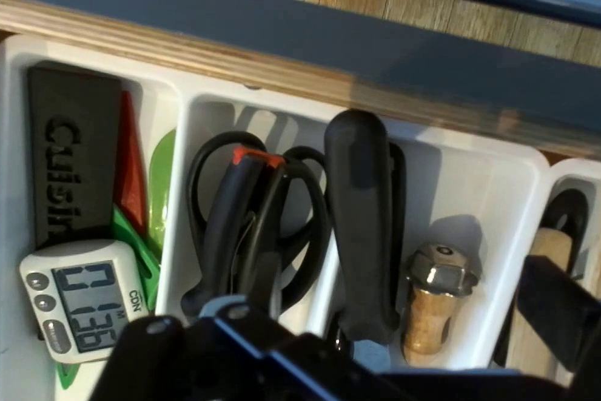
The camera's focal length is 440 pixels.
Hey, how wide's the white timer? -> 0.06 m
